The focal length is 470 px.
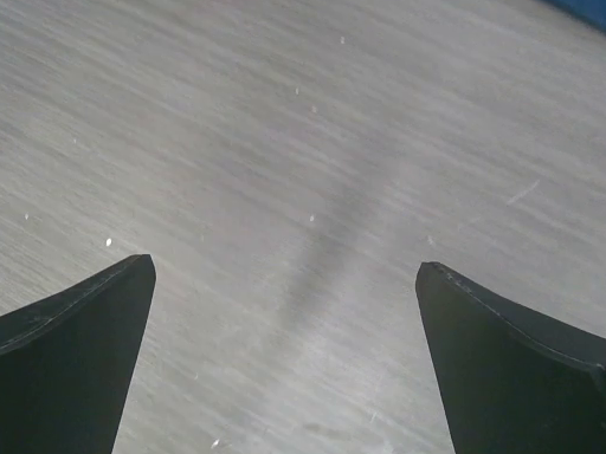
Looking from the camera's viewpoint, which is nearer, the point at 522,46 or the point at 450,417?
the point at 450,417

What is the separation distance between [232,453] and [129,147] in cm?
26.7

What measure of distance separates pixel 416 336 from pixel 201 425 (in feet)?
0.60

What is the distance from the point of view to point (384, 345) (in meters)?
0.36

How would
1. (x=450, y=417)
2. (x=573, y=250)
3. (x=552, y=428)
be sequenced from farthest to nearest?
(x=573, y=250), (x=450, y=417), (x=552, y=428)

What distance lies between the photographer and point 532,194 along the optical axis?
364 millimetres

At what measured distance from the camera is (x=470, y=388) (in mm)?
109

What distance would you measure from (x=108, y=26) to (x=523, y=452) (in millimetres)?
445

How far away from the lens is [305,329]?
1.212ft

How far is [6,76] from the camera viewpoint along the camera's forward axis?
1.345ft

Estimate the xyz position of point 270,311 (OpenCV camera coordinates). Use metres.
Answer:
(-0.026, 0.068, 0.373)

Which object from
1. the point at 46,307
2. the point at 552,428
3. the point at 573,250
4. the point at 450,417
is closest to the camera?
the point at 552,428

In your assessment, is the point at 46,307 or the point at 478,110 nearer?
the point at 46,307

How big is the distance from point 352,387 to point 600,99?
11.77 inches

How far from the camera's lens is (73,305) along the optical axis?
0.327 ft

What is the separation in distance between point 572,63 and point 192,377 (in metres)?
0.40

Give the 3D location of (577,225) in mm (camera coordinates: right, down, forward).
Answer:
(211, -1, 360)

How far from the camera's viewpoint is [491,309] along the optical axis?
102 millimetres

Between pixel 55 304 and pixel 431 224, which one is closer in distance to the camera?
pixel 55 304

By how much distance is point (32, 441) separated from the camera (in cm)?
8.2

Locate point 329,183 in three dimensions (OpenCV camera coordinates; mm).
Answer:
(21, -35, 378)

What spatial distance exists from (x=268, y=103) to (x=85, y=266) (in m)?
0.21

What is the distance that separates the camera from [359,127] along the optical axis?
38.0 centimetres
